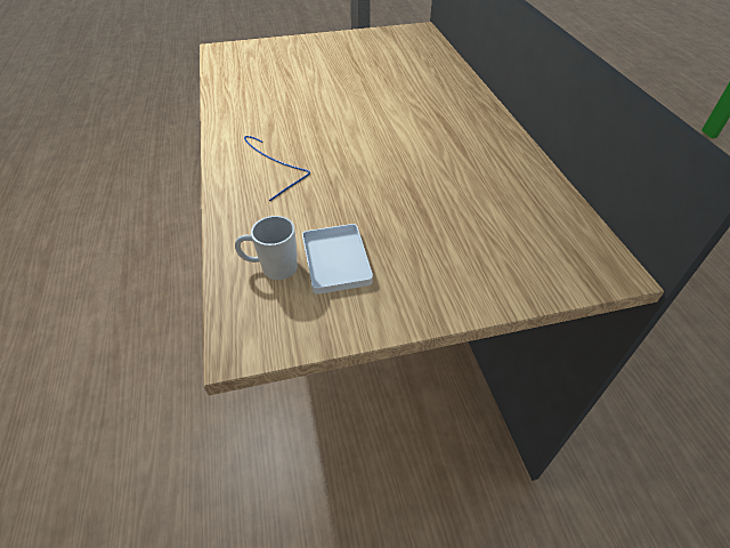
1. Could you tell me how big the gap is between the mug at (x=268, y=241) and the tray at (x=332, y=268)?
Roughly 0.017 metres
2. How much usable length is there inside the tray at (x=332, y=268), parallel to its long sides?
Roughly 0.141 metres
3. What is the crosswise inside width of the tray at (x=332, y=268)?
Roughly 0.101 metres
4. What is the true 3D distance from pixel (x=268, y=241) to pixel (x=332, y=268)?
Roughly 0.122 metres
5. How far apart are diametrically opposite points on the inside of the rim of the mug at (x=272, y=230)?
Roughly 0.065 metres
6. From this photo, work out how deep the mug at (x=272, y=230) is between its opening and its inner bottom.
Roughly 0.086 metres
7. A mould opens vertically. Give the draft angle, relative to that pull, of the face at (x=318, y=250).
Roughly 90°
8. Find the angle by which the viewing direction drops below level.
Roughly 48°
